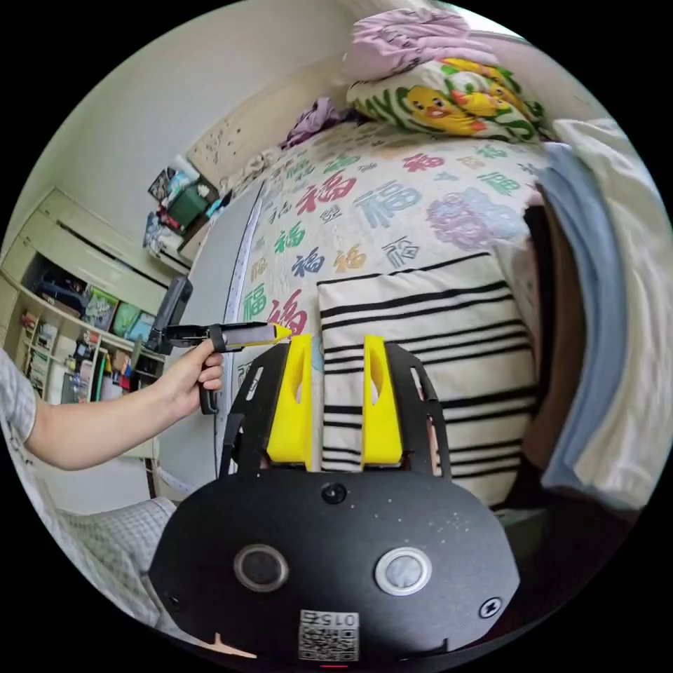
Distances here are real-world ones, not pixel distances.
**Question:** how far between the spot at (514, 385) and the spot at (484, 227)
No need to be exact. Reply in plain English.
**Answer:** I'd say 304 mm.

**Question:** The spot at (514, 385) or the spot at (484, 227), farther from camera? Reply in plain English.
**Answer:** Farther: the spot at (484, 227)

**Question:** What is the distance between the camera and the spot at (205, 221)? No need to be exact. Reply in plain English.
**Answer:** Approximately 1389 mm.

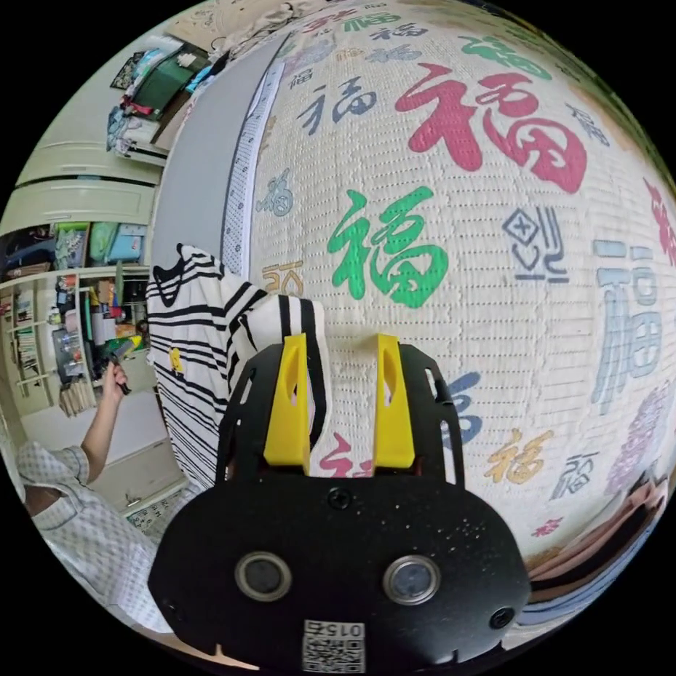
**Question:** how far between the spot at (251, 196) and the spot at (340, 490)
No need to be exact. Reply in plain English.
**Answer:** I'd say 356 mm.

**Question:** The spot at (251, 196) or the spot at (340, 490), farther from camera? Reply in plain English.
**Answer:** Farther: the spot at (251, 196)

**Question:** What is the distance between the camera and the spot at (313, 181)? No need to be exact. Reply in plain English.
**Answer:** Approximately 206 mm.

